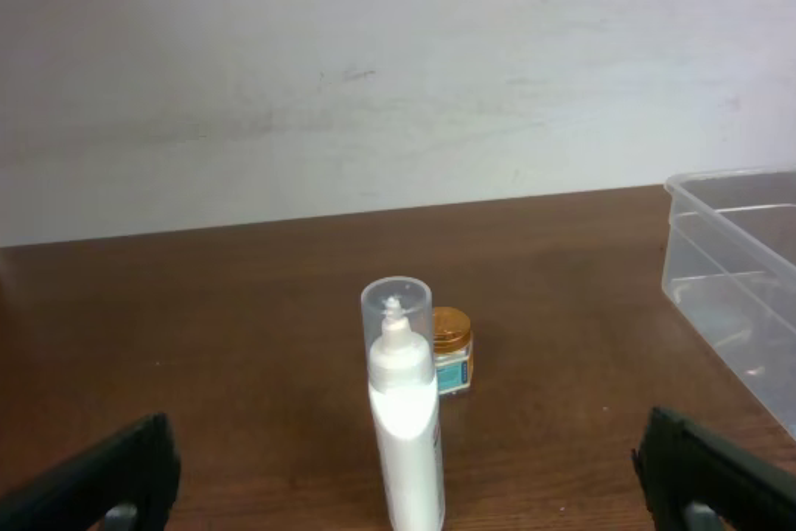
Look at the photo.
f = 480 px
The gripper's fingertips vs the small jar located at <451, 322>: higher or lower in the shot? lower
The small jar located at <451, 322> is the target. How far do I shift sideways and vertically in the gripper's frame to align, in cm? right 3 centimetres, down 10 centimetres
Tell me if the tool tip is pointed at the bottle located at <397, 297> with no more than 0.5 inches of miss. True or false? false
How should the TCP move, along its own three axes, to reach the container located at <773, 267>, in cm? right 21 centimetres, down 5 centimetres, forward 17 centimetres
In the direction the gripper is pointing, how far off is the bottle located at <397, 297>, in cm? 10 centimetres
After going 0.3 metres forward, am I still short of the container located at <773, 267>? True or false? false
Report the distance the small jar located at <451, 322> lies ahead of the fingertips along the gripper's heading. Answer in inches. 8 inches
